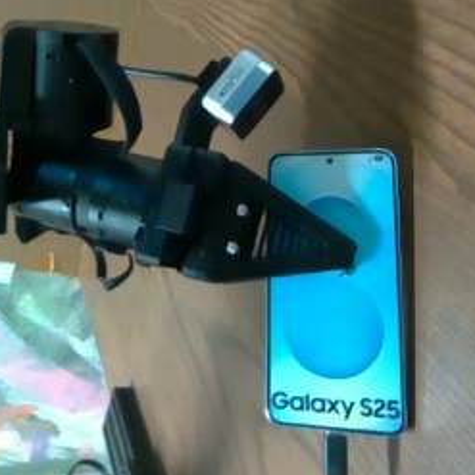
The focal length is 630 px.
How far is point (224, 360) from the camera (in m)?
0.502
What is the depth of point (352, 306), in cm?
32.9
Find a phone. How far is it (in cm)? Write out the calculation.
Pixel: (337, 327)
Edge pixels: (338, 150), (338, 429)
Apparent size = 429 − 150 = 279 px
Actual size ≈ 14.8 cm
Depth = focal length × actual size / apparent size = 630 × 14.8 / 279 = 33.4 cm
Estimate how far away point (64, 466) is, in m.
1.188
